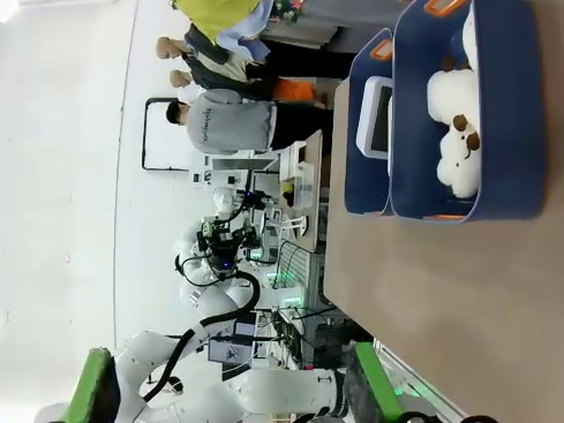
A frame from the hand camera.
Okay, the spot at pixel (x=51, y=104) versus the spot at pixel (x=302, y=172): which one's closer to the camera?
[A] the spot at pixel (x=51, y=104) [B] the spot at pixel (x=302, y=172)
B
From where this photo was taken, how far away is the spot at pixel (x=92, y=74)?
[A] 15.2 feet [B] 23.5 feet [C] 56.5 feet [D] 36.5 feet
A
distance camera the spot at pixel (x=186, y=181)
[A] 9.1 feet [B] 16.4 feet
B
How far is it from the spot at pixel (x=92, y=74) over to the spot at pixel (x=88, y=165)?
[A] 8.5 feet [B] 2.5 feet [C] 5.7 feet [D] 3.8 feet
D
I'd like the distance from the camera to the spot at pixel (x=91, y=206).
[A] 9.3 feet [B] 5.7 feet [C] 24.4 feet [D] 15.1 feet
D
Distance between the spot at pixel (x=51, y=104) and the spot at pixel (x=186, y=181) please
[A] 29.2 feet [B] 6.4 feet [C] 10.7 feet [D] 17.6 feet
B
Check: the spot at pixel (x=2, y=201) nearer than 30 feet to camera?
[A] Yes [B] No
A
